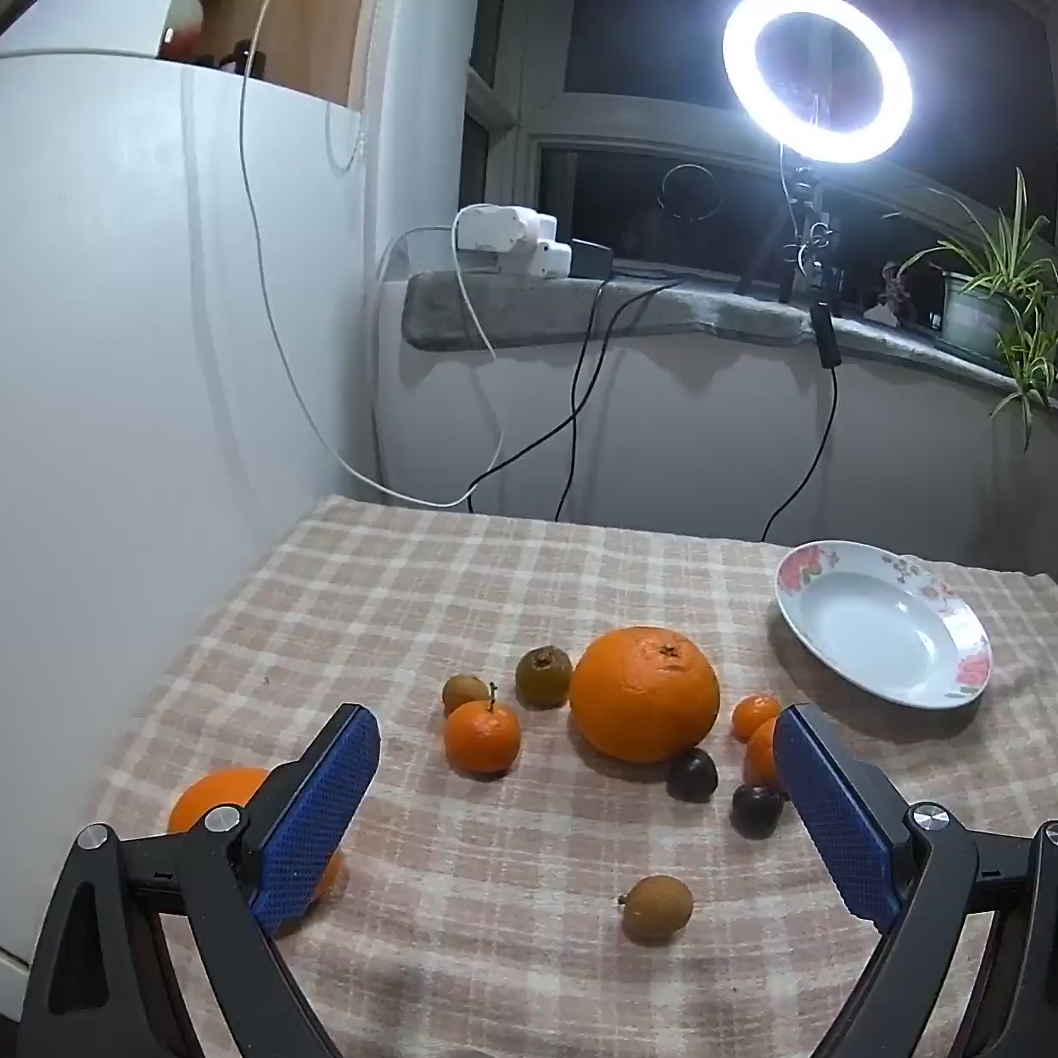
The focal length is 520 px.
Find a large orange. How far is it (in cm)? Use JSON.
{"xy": [645, 691], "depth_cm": 23.0}
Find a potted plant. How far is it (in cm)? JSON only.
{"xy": [979, 311], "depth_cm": 47.0}
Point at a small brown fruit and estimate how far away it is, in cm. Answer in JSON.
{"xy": [659, 905], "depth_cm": 16.6}
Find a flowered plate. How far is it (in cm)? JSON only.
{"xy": [862, 607], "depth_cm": 36.5}
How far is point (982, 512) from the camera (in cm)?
56.4
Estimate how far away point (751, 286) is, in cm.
54.8
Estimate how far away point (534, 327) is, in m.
0.499
